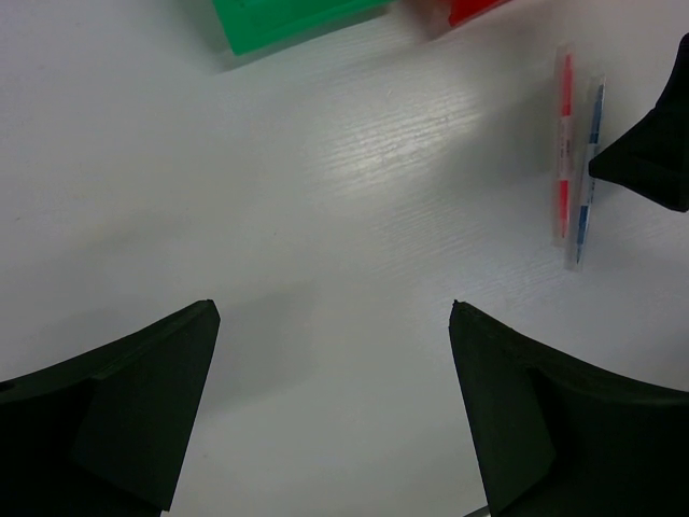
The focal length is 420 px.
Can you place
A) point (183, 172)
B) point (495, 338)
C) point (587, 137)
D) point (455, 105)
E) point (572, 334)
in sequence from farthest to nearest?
point (572, 334), point (587, 137), point (455, 105), point (183, 172), point (495, 338)

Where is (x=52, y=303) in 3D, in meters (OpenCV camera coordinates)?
(-0.198, 0.030, 0.279)

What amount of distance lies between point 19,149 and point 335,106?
204 mm

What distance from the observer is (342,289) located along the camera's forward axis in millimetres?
312

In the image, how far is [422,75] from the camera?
0.986ft

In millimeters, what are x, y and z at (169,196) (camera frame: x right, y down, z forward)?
(-120, -42, 283)

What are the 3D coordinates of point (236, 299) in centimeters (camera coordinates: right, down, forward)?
(-8.0, 2.9, 29.9)

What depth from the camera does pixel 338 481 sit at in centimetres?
33.3

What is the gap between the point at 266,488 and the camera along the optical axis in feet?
1.061

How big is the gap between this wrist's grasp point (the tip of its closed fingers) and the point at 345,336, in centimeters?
17.3

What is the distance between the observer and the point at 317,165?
29.6 centimetres

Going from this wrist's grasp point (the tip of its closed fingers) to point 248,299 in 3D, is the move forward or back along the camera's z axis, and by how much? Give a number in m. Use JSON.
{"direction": "forward", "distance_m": 0.152}

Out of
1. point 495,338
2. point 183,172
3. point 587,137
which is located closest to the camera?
point 495,338

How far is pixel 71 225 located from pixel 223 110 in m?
0.125

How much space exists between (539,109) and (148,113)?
281 millimetres

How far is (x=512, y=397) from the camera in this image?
0.306 ft

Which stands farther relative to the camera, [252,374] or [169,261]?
[252,374]

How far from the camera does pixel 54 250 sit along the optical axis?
27.5 centimetres

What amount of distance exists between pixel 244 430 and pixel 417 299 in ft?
0.532

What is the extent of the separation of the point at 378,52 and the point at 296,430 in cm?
28.3

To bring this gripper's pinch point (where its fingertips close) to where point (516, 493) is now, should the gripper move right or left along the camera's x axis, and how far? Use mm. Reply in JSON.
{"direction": "right", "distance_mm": 44}

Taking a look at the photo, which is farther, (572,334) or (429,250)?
(572,334)

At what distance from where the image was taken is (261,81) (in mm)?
283

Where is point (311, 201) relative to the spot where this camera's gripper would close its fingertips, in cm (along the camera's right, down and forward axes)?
(-1.9, -5.9, 15.0)

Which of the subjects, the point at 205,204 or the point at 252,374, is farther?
the point at 252,374

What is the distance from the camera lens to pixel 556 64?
31.7 centimetres

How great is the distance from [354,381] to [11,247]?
0.251 m
